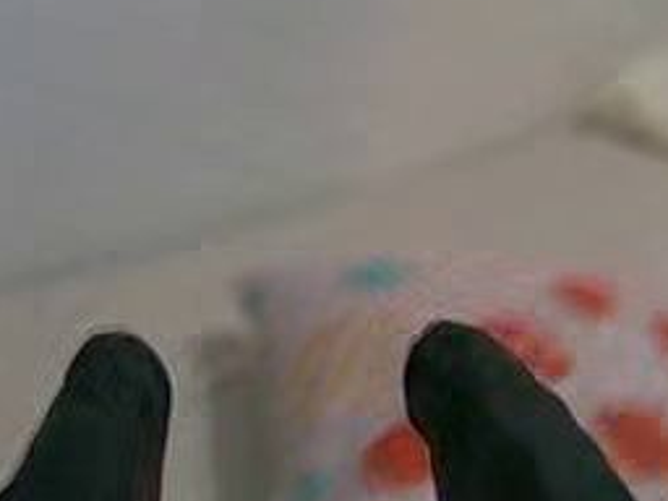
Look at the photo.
The range from the camera to the point at [622, 322] is 27.8 inches.
Along the camera's viewing axis, the point at [395, 463] is 23.4 inches out.
Seen from the camera, the point at [379, 491] lies at a depth of 23.0 inches.
Weighing the point at [444, 345] against the point at [361, 298] for camera distance, the nearer is the point at [444, 345].
Of the point at [183, 280] and the point at [74, 405], the one with the larger depth is the point at [183, 280].
